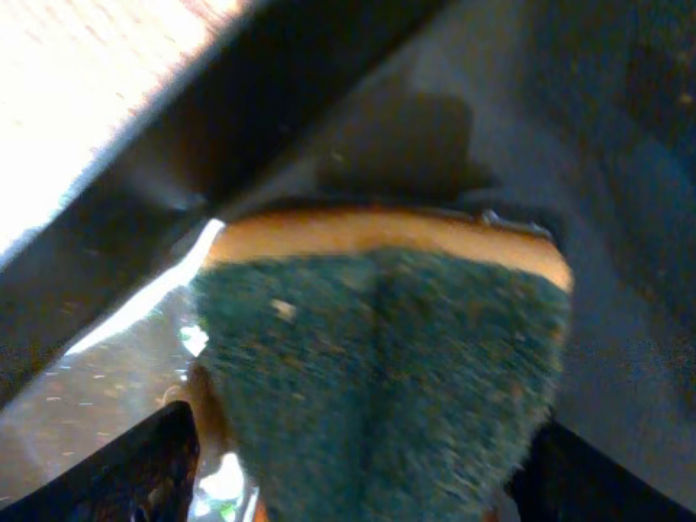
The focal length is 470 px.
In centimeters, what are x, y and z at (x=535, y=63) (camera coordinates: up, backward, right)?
(3.4, -8.1, 3.2)

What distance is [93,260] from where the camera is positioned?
70 millimetres

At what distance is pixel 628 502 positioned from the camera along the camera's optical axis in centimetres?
5.8

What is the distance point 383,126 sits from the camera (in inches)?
3.32

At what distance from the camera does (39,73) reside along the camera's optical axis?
89 millimetres

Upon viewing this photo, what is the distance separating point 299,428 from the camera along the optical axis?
7.2cm

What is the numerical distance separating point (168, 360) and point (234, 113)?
0.189 ft

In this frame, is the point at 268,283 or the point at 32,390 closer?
the point at 268,283

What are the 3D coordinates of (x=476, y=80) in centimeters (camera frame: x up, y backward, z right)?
(3.2, -8.2, 2.2)

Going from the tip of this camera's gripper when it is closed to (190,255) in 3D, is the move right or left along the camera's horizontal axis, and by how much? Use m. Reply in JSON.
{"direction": "left", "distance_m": 0.030}

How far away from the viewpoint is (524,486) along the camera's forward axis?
0.291ft

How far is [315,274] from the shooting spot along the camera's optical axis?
6.6cm

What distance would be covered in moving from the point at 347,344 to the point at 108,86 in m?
0.067

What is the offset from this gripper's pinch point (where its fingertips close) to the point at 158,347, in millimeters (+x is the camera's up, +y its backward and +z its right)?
(16, -1, -39)

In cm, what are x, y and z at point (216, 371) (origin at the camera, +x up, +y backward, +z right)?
(-1.7, -7.1, -2.0)

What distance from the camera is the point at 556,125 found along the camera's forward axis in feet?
0.271

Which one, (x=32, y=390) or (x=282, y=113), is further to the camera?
(x=32, y=390)

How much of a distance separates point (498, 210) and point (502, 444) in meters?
0.041

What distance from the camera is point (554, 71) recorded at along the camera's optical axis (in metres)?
0.081

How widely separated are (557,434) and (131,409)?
0.276 feet

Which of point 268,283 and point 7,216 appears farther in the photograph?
point 7,216

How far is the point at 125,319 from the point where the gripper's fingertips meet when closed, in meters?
0.050

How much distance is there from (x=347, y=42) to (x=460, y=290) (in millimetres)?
39

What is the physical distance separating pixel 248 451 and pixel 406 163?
56 mm
